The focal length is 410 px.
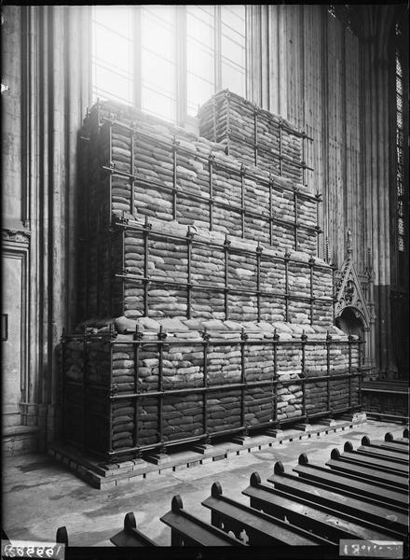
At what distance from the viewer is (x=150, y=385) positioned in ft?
21.2

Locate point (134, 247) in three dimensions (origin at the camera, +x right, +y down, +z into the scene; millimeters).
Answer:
(-1194, -546, 7020)

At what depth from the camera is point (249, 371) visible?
788cm

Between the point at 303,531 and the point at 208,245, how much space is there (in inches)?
227

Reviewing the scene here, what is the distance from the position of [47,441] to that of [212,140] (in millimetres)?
7640

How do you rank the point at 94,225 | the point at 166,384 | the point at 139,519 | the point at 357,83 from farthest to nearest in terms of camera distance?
the point at 357,83, the point at 94,225, the point at 166,384, the point at 139,519

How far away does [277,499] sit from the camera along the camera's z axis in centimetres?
356

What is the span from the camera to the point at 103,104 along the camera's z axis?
7938mm

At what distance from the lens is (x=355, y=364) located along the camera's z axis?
33.8 feet

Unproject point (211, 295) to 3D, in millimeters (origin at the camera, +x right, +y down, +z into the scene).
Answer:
(118, 299, 8031)

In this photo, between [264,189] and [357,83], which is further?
[357,83]

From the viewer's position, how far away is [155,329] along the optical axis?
667cm

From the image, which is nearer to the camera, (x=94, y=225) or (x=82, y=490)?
(x=82, y=490)

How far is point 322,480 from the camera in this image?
13.0ft

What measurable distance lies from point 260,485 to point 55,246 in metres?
5.93

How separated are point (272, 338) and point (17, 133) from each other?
6409mm

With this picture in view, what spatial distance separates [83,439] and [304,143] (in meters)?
12.8

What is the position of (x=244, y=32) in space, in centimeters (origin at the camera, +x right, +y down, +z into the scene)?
(126, -786, 1315)

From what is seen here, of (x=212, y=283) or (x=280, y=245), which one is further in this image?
(x=280, y=245)

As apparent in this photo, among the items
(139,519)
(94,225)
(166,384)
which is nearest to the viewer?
(139,519)

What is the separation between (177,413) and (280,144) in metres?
7.87

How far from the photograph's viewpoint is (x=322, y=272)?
35.0 ft

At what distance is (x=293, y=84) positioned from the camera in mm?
14820
